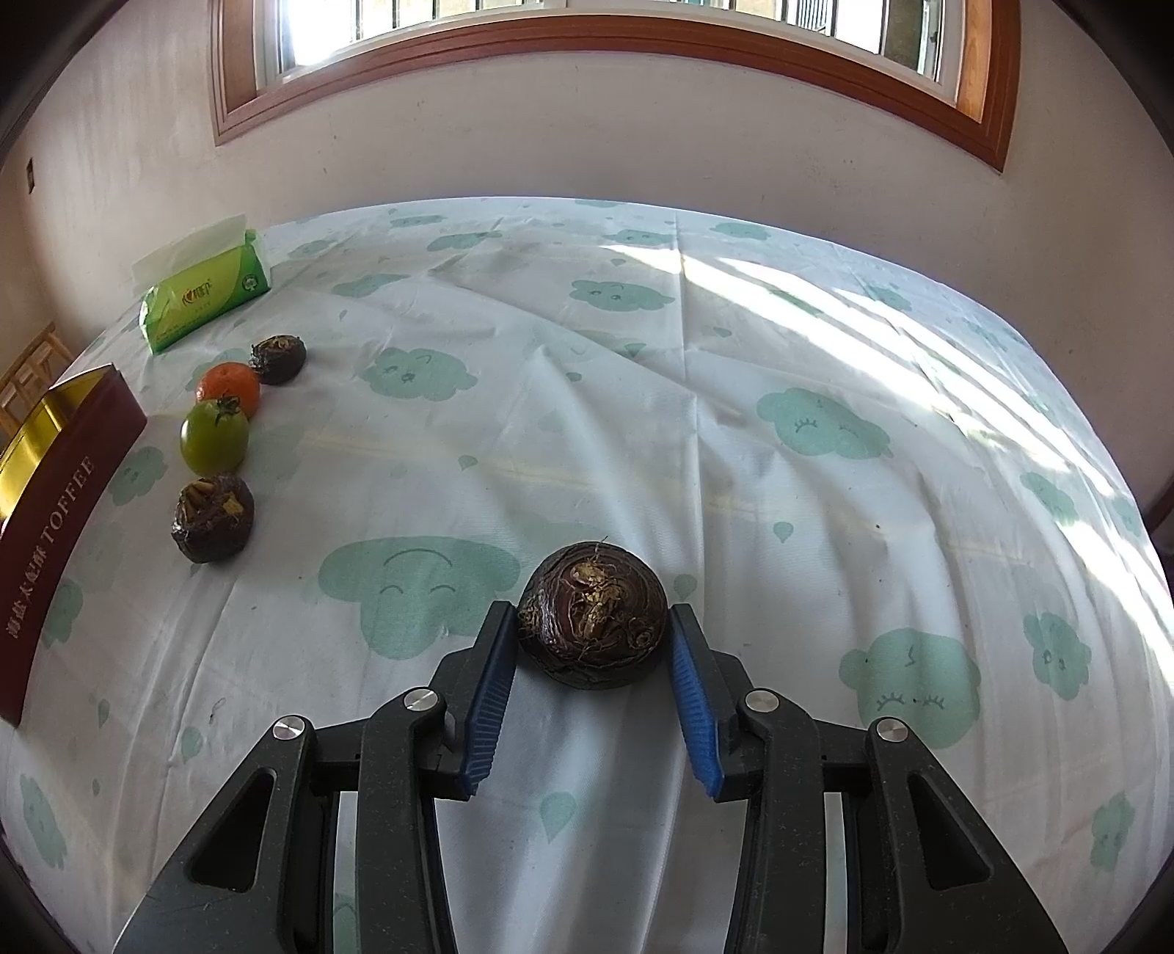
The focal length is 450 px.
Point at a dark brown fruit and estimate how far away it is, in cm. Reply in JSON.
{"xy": [593, 610], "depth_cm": 10.5}
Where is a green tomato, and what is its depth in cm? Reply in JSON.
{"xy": [213, 435], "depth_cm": 14.3}
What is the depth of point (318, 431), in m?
0.180
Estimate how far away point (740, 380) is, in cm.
20.5
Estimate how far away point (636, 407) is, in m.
0.188
